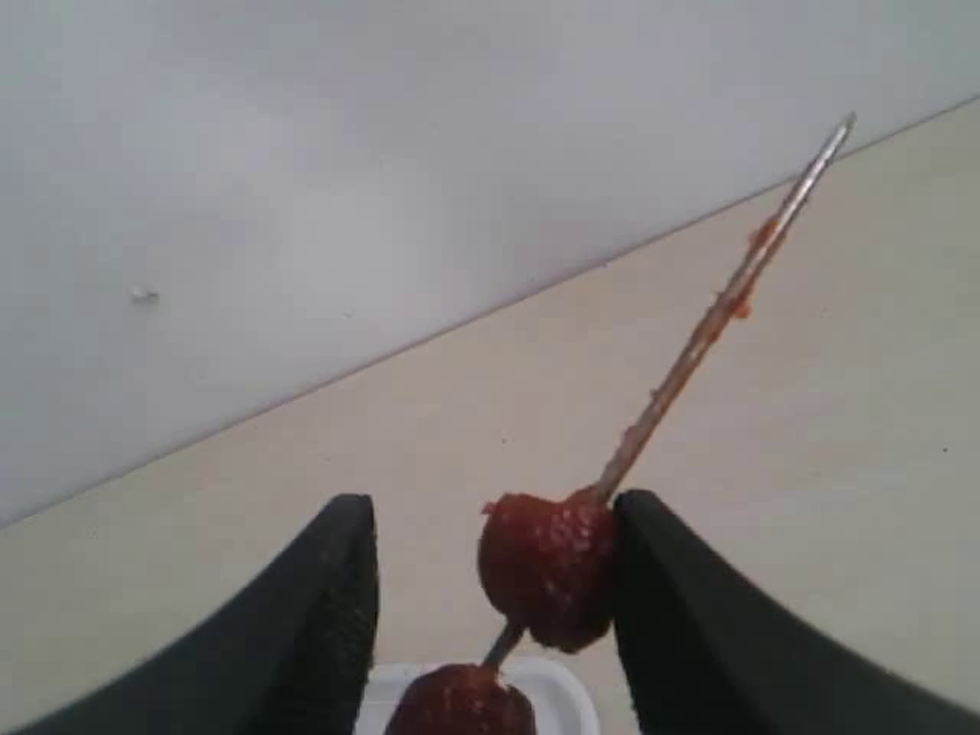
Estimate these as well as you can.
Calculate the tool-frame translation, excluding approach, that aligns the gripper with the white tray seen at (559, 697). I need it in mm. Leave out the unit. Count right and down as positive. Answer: [29, 168]
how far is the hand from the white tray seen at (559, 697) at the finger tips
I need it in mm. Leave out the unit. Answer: 217
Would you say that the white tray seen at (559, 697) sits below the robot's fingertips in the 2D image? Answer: yes
